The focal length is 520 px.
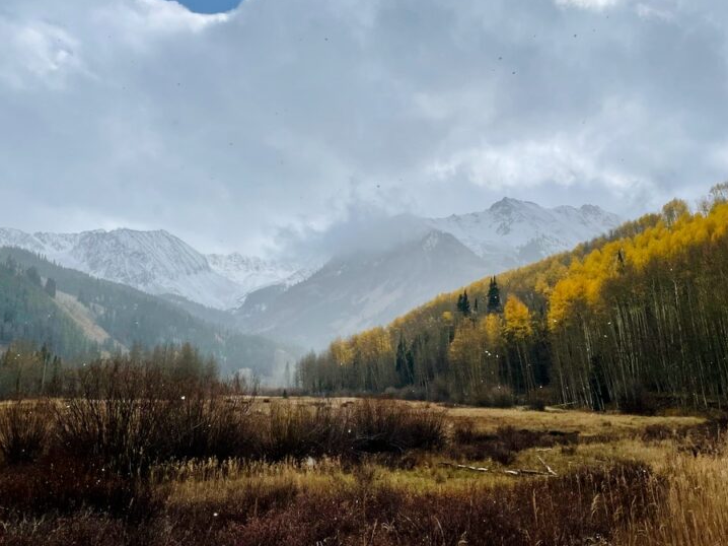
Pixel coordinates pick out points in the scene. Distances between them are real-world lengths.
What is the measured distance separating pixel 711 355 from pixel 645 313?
933 cm

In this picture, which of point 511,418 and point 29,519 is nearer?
point 29,519

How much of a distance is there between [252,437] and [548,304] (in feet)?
226

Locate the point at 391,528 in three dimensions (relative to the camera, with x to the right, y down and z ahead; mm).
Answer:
(350, 3125, 6647)

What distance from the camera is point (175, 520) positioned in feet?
23.2

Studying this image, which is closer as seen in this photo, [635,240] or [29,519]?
[29,519]

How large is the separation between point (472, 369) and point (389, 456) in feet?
199

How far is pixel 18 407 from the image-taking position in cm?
1298

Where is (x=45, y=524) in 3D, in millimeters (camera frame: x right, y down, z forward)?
(-3590, 2811, 6148)

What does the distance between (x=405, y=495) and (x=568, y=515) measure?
319cm

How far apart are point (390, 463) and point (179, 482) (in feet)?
25.3

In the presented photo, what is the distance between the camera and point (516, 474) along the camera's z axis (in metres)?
15.0

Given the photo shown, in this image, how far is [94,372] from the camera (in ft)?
42.8

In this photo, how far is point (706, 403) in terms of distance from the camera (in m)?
41.3

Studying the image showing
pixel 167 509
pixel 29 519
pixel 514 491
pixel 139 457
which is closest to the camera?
pixel 29 519

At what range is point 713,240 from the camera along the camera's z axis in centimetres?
4877

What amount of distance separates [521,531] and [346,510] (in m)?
2.63

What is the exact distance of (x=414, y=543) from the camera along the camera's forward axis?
6160 mm

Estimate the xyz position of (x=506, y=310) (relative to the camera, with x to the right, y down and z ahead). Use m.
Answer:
(19.05, 4.82, 69.61)

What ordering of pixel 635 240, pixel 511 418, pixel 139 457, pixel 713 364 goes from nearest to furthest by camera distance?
pixel 139 457, pixel 511 418, pixel 713 364, pixel 635 240

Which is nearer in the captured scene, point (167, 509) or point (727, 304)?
point (167, 509)

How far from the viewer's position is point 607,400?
174ft

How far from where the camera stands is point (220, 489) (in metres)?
10.2
